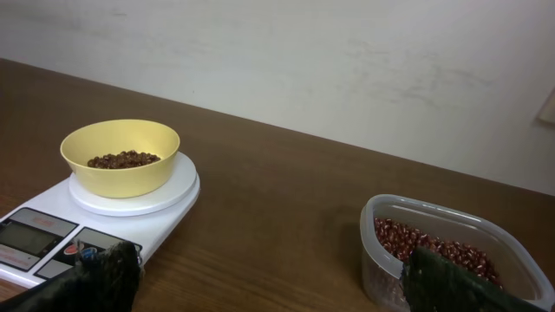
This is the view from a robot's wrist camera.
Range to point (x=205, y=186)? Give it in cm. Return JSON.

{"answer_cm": 40.7}

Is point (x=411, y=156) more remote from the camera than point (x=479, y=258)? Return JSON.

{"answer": true}

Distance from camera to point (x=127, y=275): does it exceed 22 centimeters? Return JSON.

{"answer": false}

